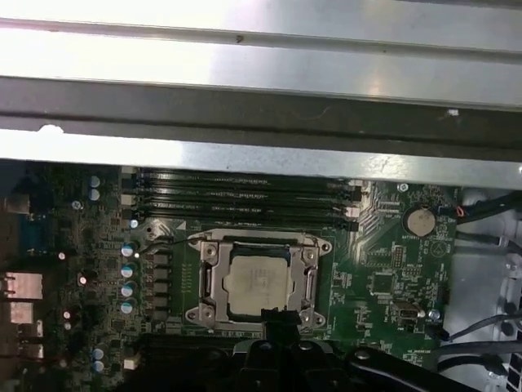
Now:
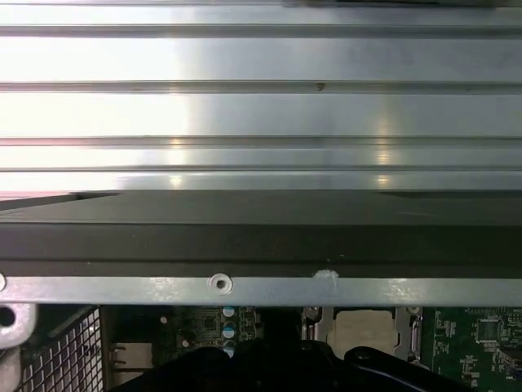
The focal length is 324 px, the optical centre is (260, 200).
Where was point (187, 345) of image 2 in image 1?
[84, 281]
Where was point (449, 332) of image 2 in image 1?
[345, 284]
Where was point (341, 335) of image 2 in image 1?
[237, 281]
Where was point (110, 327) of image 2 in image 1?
[2, 258]
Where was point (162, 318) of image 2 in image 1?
[60, 254]
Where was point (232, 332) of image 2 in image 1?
[130, 272]
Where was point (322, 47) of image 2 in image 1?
out of view
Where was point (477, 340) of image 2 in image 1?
[371, 292]
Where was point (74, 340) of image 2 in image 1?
out of view
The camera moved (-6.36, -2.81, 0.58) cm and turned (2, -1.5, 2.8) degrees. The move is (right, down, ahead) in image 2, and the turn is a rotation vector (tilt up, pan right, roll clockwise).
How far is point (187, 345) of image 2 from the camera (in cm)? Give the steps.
In image 1: (84, 281)
Lens distortion: small
Without the rotation = (84, 281) rotated by (-2, 1.5, -2.8) degrees = (98, 300)
Shift in x = 98 - 187 = -89 px
Pixels from centre = 98 - 260 = -162 px
Depth = (focal length * move right - pixels from centre * move ahead) / shift = (324 * (-6.36) - (-162) * 0.58) / (-89) = (-2060.64 - (-93.96)) / (-89) = -1966.68 / (-89) = 22.1 cm
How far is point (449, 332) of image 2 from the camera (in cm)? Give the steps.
In image 1: (345, 284)
Lens distortion: small
Without the rotation = (345, 284) rotated by (-2, 1.5, -2.8) degrees = (359, 292)
Shift in x = 359 - 449 = -90 px
Pixels from centre = 359 - 260 = 99 px
Depth = (focal length * move right - pixels from centre * move ahead) / shift = (324 * (-6.36) - 99 * 0.58) / (-90) = (-2060.64 - 57.42) / (-90) = -2118.06 / (-90) = 23.5 cm
